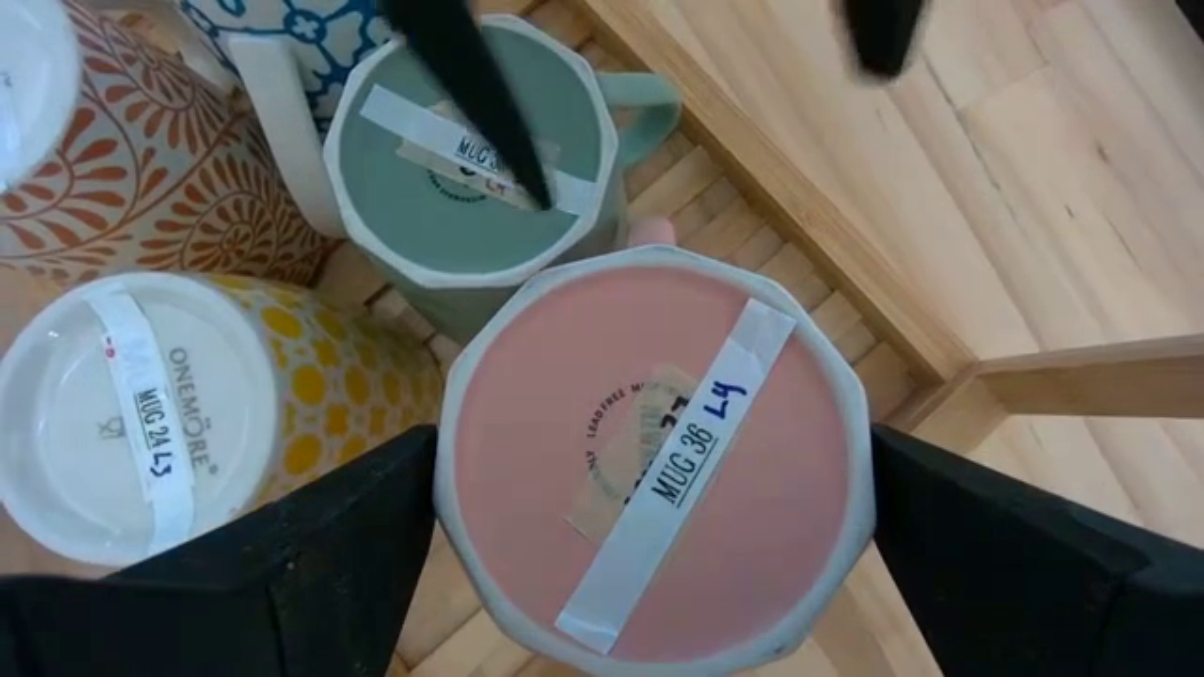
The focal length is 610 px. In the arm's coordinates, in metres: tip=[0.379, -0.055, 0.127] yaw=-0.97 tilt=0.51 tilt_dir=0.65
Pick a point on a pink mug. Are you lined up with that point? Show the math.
Pink mug: pixel (648, 461)
Where the gripper would land: (657, 447)
Error right in the image ≈ -0.002 m
Error up in the image ≈ -0.002 m
Image right, in the arm's axes = (cos(yaw), sin(yaw)) = (cos(-0.97), sin(-0.97)) = (0.565, -0.825)
Image up, in the arm's axes = (-sin(yaw), cos(yaw)) = (0.825, 0.565)
Move = error right × image right + error up × image up = -0.002 × (0.565, -0.825) + (-0.002) × (0.825, 0.565) = (-0.003, 0.001) m
New position = tip + move = (0.379, -0.055) + (-0.003, 0.001) = (0.376, -0.054) m
Length of the move = √((-0.003)² + 0.001²) = 0.003 m
Lined up (within 0.02 m)? 0.003 < 0.02, so yes
